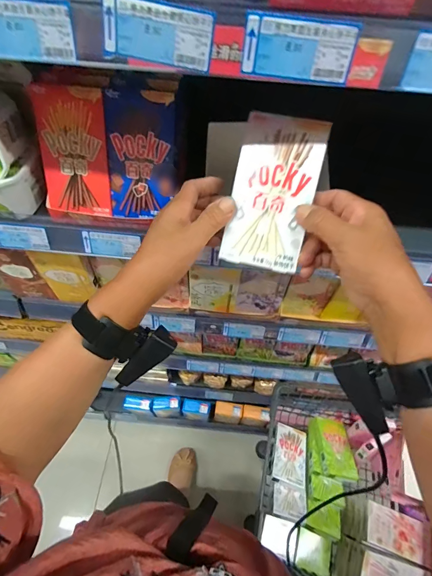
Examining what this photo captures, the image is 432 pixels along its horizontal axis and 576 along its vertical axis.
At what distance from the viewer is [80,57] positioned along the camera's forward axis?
25.8cm

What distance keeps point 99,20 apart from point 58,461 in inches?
51.55

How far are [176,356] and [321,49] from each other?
2.274 ft

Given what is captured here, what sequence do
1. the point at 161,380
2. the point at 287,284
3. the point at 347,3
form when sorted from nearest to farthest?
the point at 347,3
the point at 287,284
the point at 161,380

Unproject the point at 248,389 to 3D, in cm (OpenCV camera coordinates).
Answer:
(10.1, 31.5, 99.6)

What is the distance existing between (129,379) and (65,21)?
0.314m

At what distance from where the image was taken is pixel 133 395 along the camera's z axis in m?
1.089

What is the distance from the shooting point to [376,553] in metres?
0.691

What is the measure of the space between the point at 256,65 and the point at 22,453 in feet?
1.303

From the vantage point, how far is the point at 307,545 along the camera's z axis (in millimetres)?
782

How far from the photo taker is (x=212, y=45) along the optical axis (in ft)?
0.809

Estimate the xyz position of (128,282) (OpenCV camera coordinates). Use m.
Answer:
(-0.084, -0.005, 0.309)

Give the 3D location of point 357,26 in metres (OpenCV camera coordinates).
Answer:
(0.103, -0.192, 0.235)

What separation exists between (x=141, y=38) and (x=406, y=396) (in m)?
0.354

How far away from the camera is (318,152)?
0.320 meters

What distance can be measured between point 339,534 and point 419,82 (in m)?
0.893

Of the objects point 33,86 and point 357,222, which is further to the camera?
point 33,86

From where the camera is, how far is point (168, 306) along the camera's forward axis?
2.022 ft

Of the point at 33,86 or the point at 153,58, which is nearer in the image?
the point at 153,58

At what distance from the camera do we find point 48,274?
551 millimetres

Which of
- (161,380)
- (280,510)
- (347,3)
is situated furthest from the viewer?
(161,380)

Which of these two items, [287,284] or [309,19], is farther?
[287,284]

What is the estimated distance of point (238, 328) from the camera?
633 millimetres
